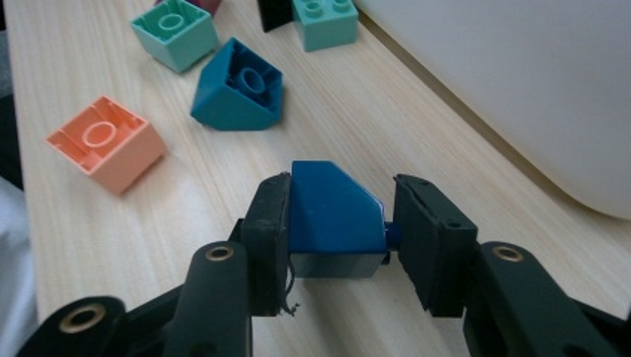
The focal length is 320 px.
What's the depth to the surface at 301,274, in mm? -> Its depth is about 120 millimeters.
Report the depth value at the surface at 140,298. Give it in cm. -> The surface at 140,298 sits about 12.3 centimeters away.
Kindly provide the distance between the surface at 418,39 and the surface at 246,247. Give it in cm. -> Looks like 13.8 centimeters.
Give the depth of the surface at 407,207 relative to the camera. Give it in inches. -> 3.5 inches from the camera.
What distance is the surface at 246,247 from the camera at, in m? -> Its depth is about 0.072 meters.
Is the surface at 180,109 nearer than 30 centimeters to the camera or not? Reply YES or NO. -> YES
